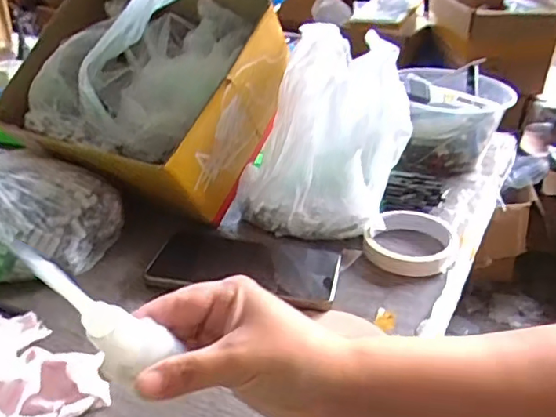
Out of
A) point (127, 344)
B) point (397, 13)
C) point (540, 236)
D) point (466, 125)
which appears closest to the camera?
point (127, 344)

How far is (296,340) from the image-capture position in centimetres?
30.8

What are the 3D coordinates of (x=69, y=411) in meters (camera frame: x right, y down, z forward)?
(-0.130, 0.127, 0.359)

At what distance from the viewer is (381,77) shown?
584 mm

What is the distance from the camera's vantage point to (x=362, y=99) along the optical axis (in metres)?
0.58

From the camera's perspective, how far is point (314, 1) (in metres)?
2.16

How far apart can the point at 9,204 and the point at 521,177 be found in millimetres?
1414

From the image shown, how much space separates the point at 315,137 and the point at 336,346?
0.937 feet

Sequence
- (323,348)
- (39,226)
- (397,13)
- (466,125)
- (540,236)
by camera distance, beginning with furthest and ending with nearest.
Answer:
(397,13), (540,236), (466,125), (39,226), (323,348)

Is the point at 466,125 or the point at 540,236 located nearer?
the point at 466,125

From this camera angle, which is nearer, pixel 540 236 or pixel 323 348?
pixel 323 348

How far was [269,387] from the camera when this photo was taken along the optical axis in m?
0.30

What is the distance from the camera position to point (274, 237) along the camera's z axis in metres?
0.55

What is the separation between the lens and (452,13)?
1.58 metres

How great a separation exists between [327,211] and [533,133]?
130.1cm

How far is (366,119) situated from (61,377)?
373 mm

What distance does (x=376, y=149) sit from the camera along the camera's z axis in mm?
590

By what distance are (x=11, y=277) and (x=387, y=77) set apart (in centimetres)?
40.2

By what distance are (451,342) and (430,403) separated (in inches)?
1.75

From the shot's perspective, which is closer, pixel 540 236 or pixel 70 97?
pixel 70 97

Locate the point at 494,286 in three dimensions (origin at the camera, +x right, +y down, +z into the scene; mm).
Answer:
(632, 228, 1603)

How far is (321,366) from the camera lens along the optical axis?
30.3 cm

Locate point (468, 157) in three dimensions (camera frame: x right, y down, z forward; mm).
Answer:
(229, -61, 663)
